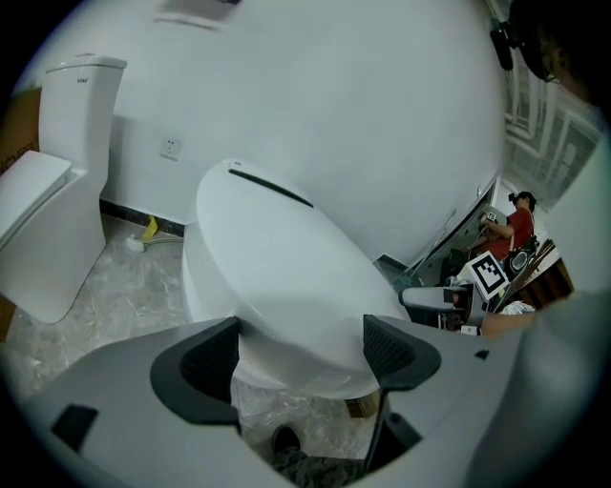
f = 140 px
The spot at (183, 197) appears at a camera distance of 52.9 centimeters.
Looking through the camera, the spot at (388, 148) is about 59.1 centimeters away.
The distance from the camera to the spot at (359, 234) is 99.3 centimeters.
